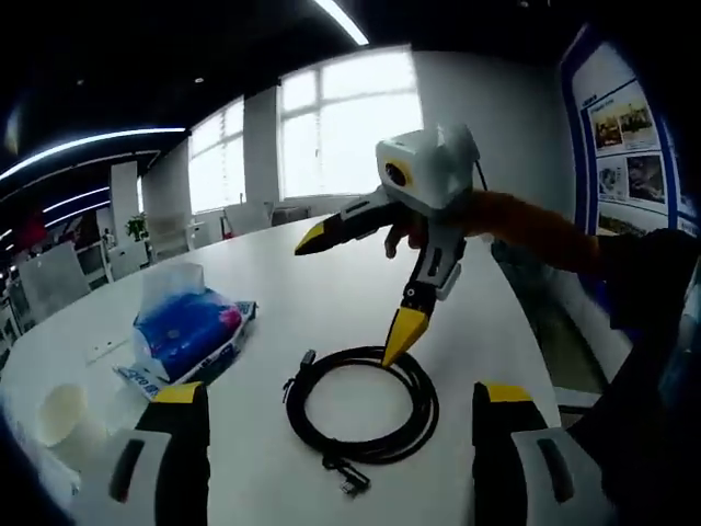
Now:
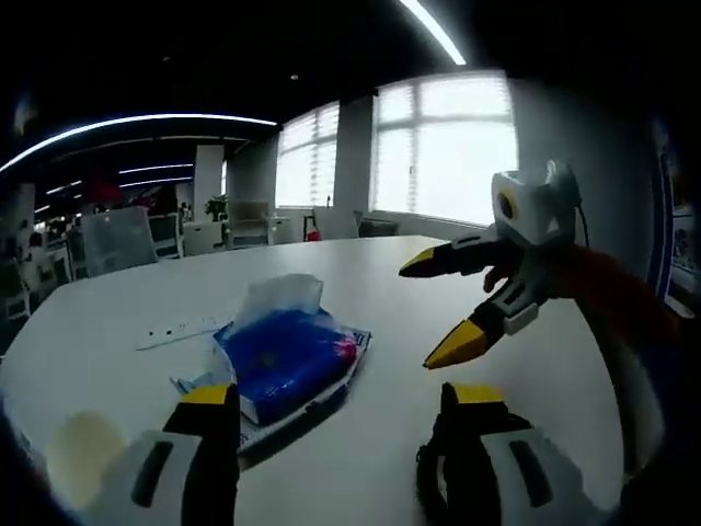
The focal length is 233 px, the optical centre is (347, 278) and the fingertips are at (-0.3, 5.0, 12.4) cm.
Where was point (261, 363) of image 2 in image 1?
[166, 336]
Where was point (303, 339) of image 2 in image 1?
[196, 313]
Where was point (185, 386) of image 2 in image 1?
[125, 372]
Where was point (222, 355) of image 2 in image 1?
[139, 336]
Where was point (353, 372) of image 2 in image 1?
[239, 334]
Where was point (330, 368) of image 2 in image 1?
[218, 332]
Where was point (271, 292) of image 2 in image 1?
[163, 281]
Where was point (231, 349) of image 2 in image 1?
[145, 329]
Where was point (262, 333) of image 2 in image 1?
[166, 315]
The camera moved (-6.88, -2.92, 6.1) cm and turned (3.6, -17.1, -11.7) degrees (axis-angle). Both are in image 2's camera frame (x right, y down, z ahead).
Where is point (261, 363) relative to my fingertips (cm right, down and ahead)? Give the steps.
In image 1: (166, 336)
Lens distortion: too large to triangulate
Estimated depth ≈ 17.5 cm
Right of the camera ≈ -7.1 cm
Down from the camera ≈ 7.0 cm
Offset = (right, down, depth) - fingertips = (-7.1, 7.0, 17.5) - (-0.3, 5.0, 12.4) = (-6.8, 2.0, 5.1) cm
Between the fingers? no
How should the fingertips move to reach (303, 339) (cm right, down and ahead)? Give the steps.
In image 1: (196, 313)
Lens distortion: large, but it mostly cancels out here
Without the rotation = (196, 313) rotated by (-3.6, 17.1, 11.7) degrees = (275, 301)
Parallax in y = 301 - 339 = -38 px
Pixels from centre = 301 - 278 = 23 px
Depth = (focal length * move down - pixels from centre * move ahead) / parallax = (233 * (-2.92) - 23 * 6.1) / (-38) = (-680.36 - 140.3) / (-38) = -820.66 / (-38) = 21.6 cm
Right of the camera ≈ -4.2 cm
Down from the camera ≈ 5.8 cm
Offset = (right, down, depth) - fingertips = (-4.2, 5.8, 21.6) - (-0.3, 5.0, 12.4) = (-3.9, 0.8, 9.2) cm
Between the fingers? no
